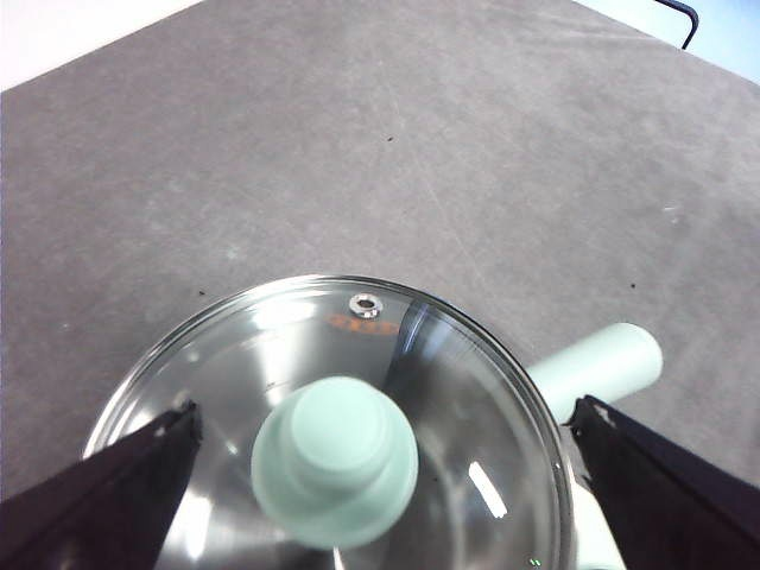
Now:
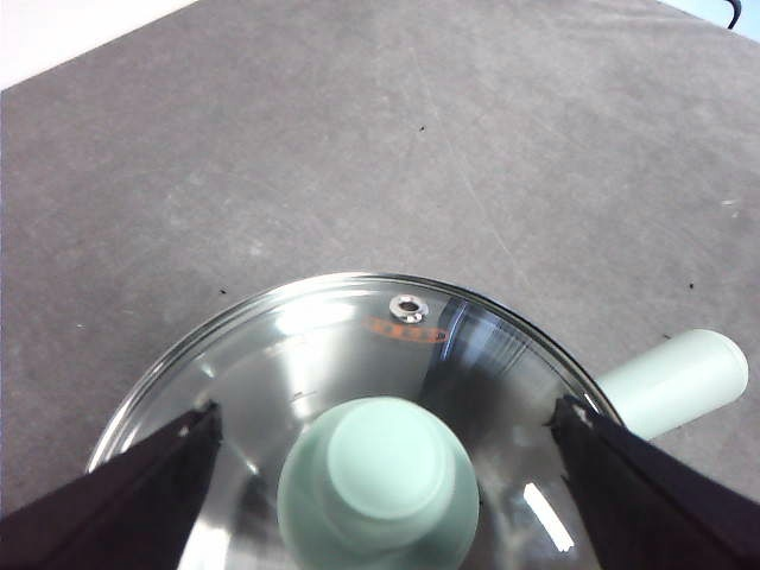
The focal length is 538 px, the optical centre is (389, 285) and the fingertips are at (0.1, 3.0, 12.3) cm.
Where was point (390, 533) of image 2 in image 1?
[340, 481]
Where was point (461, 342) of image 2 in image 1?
[410, 334]
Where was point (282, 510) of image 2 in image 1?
[255, 472]
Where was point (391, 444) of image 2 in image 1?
[342, 412]
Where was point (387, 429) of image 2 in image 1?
[340, 400]
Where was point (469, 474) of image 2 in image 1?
[407, 434]
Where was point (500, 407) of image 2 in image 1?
[442, 387]
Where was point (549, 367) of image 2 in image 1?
[485, 355]
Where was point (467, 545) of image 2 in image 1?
[408, 492]
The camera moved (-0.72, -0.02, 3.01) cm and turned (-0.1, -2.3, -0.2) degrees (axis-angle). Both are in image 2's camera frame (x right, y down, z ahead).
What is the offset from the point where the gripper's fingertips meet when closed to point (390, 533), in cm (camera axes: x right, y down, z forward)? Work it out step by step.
Same point in image 1: (340, 481)
Lens distortion: small
Corrected for the turn = (340, 481) rotated by (0.1, 2.3, 0.2) degrees = (361, 479)
Shift in y = 479 - 533 = -54 px
Pixels from centre = 479 - 285 = 194 px
Depth = (focal length × move down - pixels from centre × move ahead) / shift = (538 × (-0.02) - 194 × 3.01) / (-54) = (-10.76 - 583.94) / (-54) = -594.7 / (-54) = 11.0 cm
Right of the camera = (x - centre x) × depth / focal length = (390 - 389) × 11.0 / 538 = 0.0 cm
Down from the camera = (y - centre y) × depth / focal length = (533 - 285) × 11.0 / 538 = 5.1 cm
From the fingertips = (right, down, depth) - fingertips = (0.0, 5.1, 11.0) - (0.1, 3.0, 12.3) = (-0.1, 2.1, -1.3) cm
If I closed now, would that point be between the fingertips? maybe
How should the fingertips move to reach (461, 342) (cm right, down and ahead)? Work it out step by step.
Same point in image 1: (410, 334)
Lens distortion: small
Corrected for the turn = (410, 334) rotated by (0.1, 2.3, 0.2) degrees = (432, 333)
Shift in x = 432 - 461 = -29 px
Pixels from centre = 432 - 389 = 43 px
Depth = (focal length × move right - pixels from centre × move ahead) / shift = (538 × (-0.72) - 43 × 3.01) / (-29) = (-387.36 - 129.43) / (-29) = -516.79 / (-29) = 17.8 cm
Right of the camera = (x - centre x) × depth / focal length = (461 - 389) × 17.8 / 538 = 2.4 cm
Down from the camera = (y - centre y) × depth / focal length = (342 - 285) × 17.8 / 538 = 1.9 cm
From the fingertips = (right, down, depth) - fingertips = (2.4, 1.9, 17.8) - (0.1, 3.0, 12.3) = (2.3, -1.1, 5.5) cm
If I closed now, would that point be between the fingertips? no
